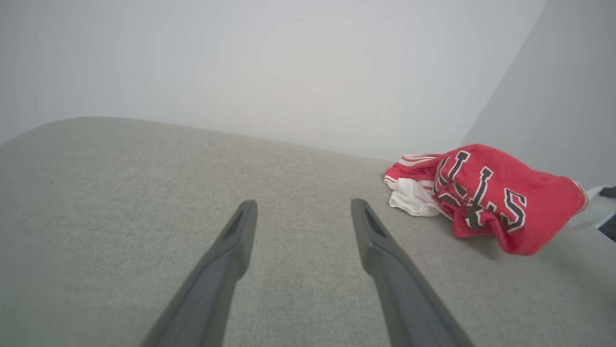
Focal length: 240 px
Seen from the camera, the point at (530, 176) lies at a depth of eleven inches.
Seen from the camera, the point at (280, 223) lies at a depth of ten inches.
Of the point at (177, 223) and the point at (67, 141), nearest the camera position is the point at (177, 223).
